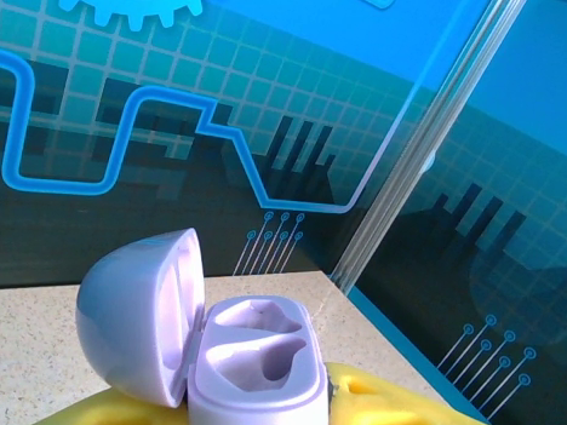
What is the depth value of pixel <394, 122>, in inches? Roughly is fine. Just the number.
33

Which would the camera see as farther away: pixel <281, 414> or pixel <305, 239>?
pixel <305, 239>

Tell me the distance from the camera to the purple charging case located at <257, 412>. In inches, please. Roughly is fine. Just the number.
2

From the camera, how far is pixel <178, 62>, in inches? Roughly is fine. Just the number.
22

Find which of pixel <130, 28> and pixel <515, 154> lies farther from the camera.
pixel <515, 154>

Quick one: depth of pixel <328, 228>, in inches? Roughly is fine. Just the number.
36

